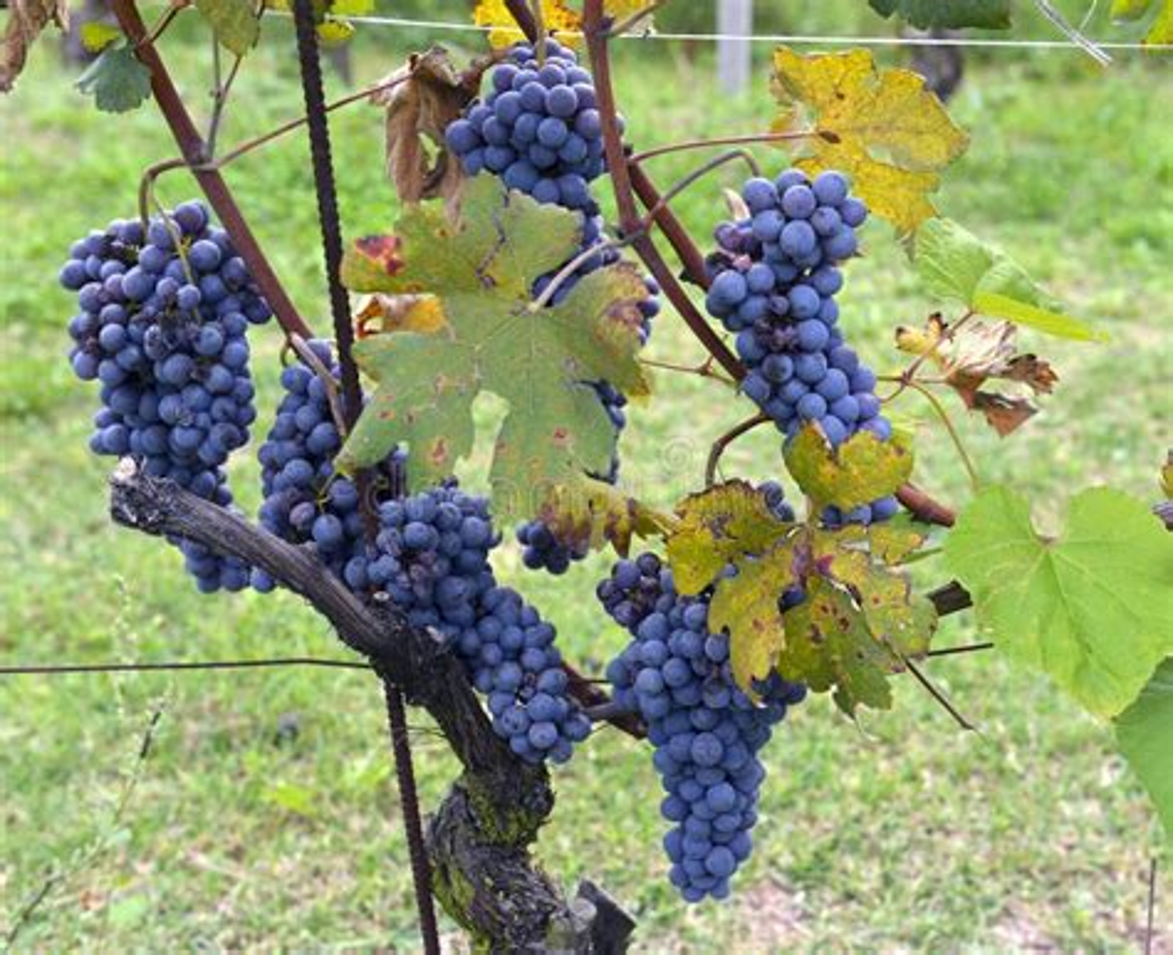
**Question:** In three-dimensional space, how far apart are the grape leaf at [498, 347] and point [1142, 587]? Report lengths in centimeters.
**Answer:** 32.2 cm

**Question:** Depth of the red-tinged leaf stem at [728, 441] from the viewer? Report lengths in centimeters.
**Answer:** 132.6 cm

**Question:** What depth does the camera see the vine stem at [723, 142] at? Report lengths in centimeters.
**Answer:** 123.5 cm

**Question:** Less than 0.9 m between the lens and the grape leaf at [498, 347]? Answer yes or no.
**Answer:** no

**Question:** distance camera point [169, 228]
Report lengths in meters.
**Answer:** 1.354 m

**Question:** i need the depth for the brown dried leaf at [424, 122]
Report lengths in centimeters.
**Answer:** 135.6 cm

